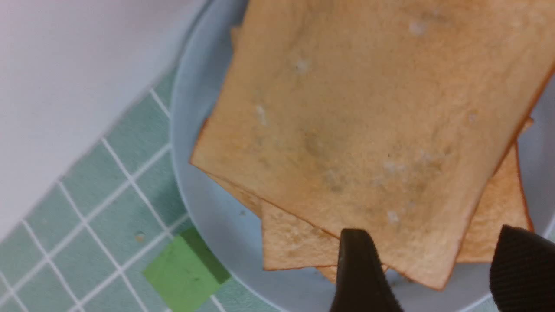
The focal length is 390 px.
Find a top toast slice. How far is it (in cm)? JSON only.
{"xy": [368, 121], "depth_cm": 14.4}
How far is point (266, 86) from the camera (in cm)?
15.3
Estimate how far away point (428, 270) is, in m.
0.144
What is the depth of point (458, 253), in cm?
14.1
